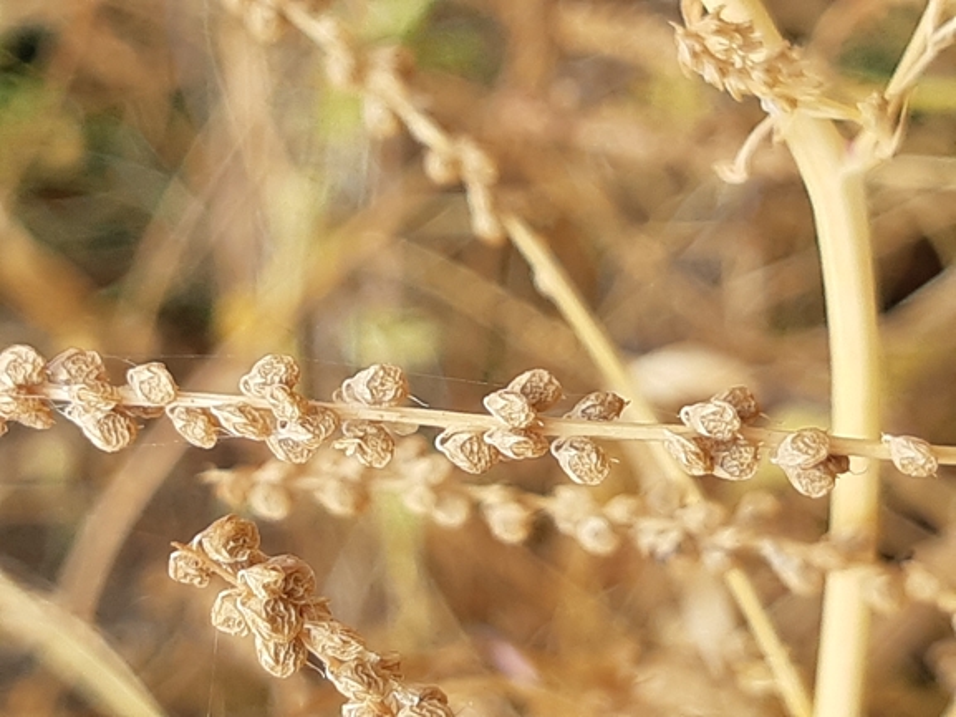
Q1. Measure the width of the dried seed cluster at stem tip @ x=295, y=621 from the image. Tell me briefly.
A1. Somewhere near 4 mm.

